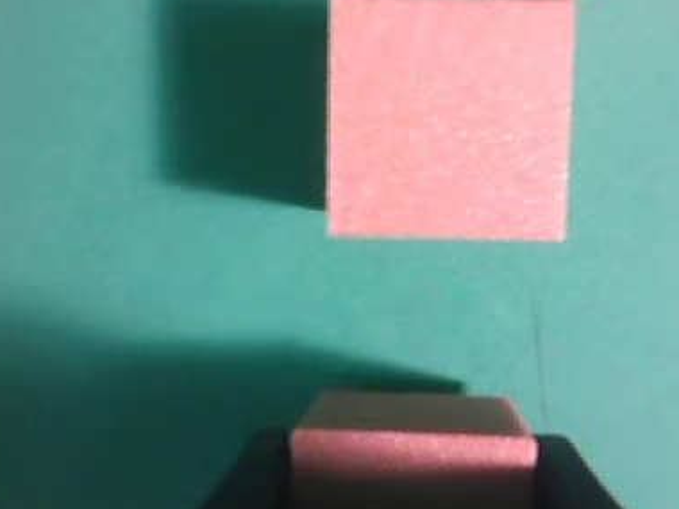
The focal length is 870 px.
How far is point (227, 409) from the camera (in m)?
0.138
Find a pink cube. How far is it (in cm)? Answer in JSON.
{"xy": [451, 84], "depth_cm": 10.7}
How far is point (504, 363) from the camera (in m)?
0.142
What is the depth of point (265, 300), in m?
0.137
